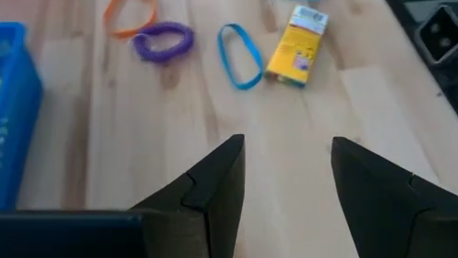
the yellow box at <293, 58> width, estimated: 3 cm.
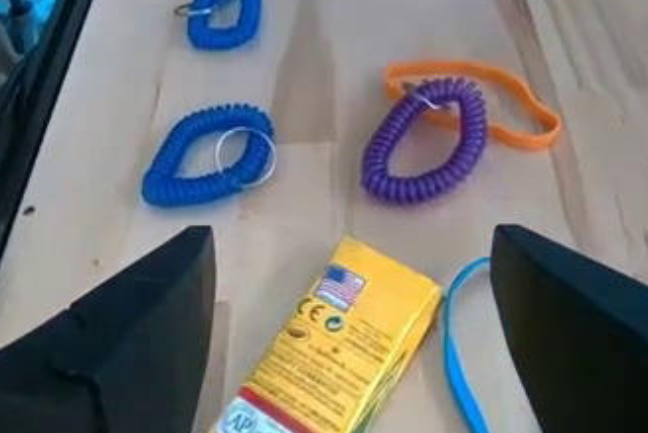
the purple coil at <396, 188> width, estimated: 4 cm.
